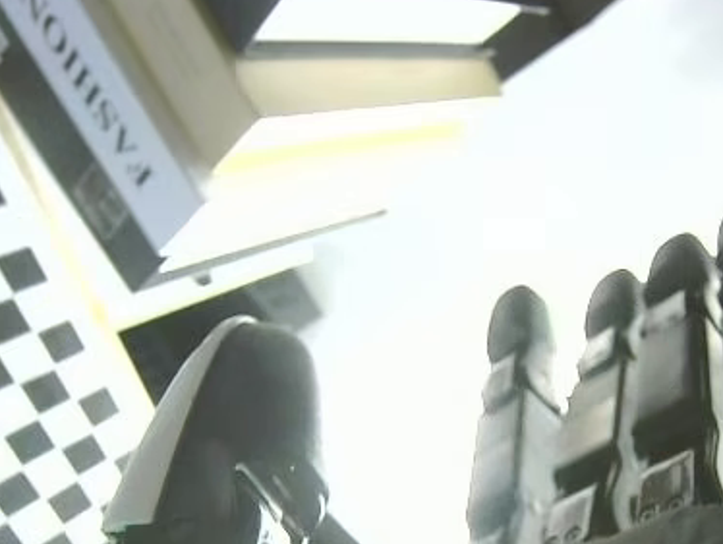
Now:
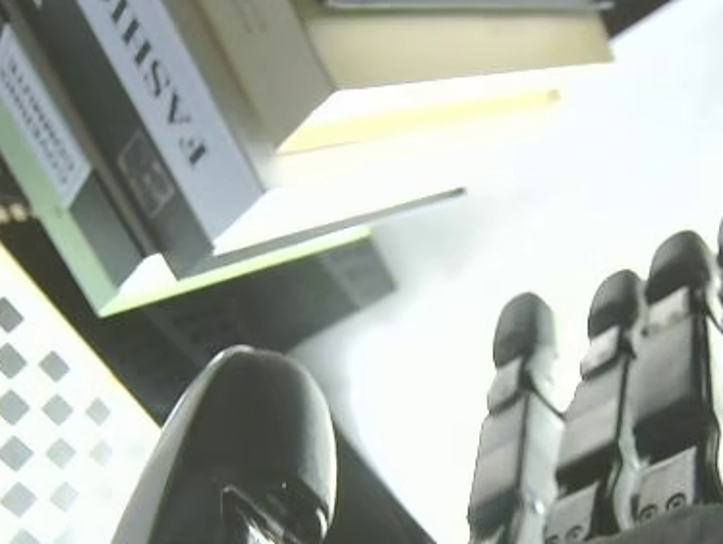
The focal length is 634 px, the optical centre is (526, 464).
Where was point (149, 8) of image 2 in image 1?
[97, 57]
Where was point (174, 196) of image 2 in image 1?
[126, 218]
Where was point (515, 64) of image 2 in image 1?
[415, 96]
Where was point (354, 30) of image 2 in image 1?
[272, 69]
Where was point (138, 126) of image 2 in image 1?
[90, 159]
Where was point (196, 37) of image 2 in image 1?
[139, 80]
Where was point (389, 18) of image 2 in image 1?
[302, 60]
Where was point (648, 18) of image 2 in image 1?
[543, 58]
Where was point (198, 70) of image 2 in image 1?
[142, 107]
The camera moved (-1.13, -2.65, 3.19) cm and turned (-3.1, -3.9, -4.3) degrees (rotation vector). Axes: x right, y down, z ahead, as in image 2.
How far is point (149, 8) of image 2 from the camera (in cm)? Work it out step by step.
Match in image 1: (97, 57)
Lens distortion: small
With the camera's turn undone = (97, 57) rotated by (3.1, 3.9, 4.3) degrees = (175, -5)
Disparity in x = 175 - 149 = 26 px
Pixels from centre = 175 - 526 = -351 px
Depth = (focal length · move right - pixels from centre · move ahead) / disparity = (634 · (-1.13) - (-351) · 3.19) / 26 = (-716.42 - (-1119.69)) / 26 = 403.27 / 26 = 15.5 cm
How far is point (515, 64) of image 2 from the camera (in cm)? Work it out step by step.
Match in image 1: (415, 96)
Lens distortion: small
With the camera's turn undone = (415, 96) rotated by (3.1, 3.9, 4.3) degrees = (486, 46)
Disparity in x = 486 - 515 = -29 px
Pixels from centre = 486 - 526 = -40 px
Depth = (focal length · move right - pixels from centre · move ahead) / disparity = (634 · (-1.13) - (-40) · 3.19) / (-29) = (-716.42 - (-127.6)) / (-29) = -588.82 / (-29) = 20.3 cm
